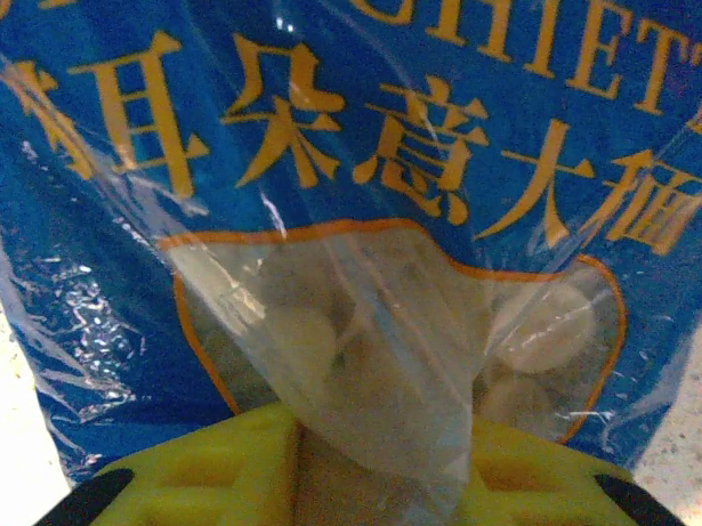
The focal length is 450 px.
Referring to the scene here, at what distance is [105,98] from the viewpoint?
0.056 meters

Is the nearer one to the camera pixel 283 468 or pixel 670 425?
pixel 283 468

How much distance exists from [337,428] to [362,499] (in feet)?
0.042

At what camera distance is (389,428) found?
71 mm

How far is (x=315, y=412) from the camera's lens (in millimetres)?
72

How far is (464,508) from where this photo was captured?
0.059 m

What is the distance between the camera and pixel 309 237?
0.064 meters

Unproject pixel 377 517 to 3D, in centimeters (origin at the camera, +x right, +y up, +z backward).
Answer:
(0.4, -4.2, -7.2)

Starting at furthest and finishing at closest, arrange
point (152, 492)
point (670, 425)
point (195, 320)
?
point (670, 425), point (195, 320), point (152, 492)

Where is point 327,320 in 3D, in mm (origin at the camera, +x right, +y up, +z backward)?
(-4, -9, -68)

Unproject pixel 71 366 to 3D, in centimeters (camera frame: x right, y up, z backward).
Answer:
(-5.4, -2.0, -8.5)

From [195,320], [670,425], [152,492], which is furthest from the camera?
[670,425]

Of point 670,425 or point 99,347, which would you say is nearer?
point 99,347

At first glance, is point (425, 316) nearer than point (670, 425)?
Yes

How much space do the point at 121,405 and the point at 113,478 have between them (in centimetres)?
2.8

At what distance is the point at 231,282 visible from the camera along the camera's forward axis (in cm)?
6.5

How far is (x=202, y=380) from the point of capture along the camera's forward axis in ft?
0.283

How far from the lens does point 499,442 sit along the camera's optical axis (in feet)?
0.234

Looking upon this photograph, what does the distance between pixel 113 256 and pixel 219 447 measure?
37mm

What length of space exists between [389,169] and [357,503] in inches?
2.12

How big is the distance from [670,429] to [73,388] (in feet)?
0.494

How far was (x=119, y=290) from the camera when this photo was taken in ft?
0.261
